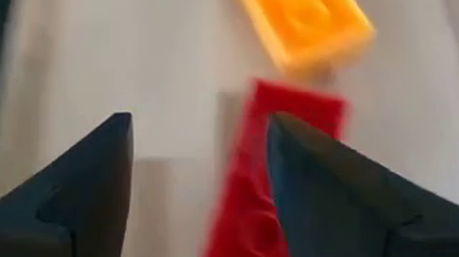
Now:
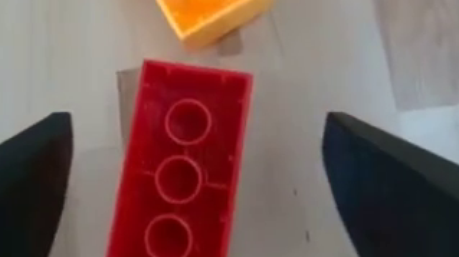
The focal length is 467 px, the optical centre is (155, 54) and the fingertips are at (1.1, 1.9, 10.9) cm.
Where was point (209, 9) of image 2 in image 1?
[312, 41]
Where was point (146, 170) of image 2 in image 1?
[246, 172]
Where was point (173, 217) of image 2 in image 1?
[267, 214]
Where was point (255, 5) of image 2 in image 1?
[352, 43]
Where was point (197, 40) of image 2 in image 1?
[300, 65]
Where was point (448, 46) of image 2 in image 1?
out of view
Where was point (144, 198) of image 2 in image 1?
[243, 197]
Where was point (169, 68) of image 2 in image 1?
[274, 86]
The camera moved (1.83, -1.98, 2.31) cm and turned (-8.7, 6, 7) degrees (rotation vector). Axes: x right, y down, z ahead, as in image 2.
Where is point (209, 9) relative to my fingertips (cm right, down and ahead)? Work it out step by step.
Match in image 1: (312, 41)
Lens distortion: small
Corrected for the turn = (312, 41) rotated by (8.7, -6, -7) degrees = (255, -45)
Shift in y = -45 - 9 = -54 px
Pixels from centre = -45 - 54 = -99 px
Depth = (focal length * move down - pixels from centre * move ahead) / shift = (467 * (-1.98) - (-99) * 2.31) / (-54) = (-924.66 - (-228.69)) / (-54) = -695.97 / (-54) = 12.9 cm
Right of the camera = (x - centre x) * depth / focal length = (209 - 155) * 12.9 / 467 = 1.5 cm
Down from the camera = (y - centre y) * depth / focal length = (9 - 54) * 12.9 / 467 = -1.2 cm
Offset = (right, down, depth) - fingertips = (1.5, -1.2, 12.9) - (1.1, 1.9, 10.9) = (0.4, -3.1, 2.0) cm
If I closed now, would that point be between the fingertips? no
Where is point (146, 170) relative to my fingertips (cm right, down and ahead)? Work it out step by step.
Match in image 1: (246, 172)
Lens distortion: small
Corrected for the turn = (246, 172) rotated by (8.7, -6, -7) degrees = (203, 89)
Shift in y = 89 - 170 = -81 px
Pixels from centre = 89 - 54 = 35 px
Depth = (focal length * move down - pixels from centre * move ahead) / shift = (467 * (-1.98) - 35 * 2.31) / (-81) = (-924.66 - 80.85) / (-81) = -1005.51 / (-81) = 12.4 cm
Right of the camera = (x - centre x) * depth / focal length = (146 - 155) * 12.4 / 467 = -0.2 cm
Down from the camera = (y - centre y) * depth / focal length = (170 - 54) * 12.4 / 467 = 3.1 cm
Offset = (right, down, depth) - fingertips = (-0.2, 3.1, 12.4) - (1.1, 1.9, 10.9) = (-1.3, 1.2, 1.5) cm
If I closed now, would that point be between the fingertips? maybe
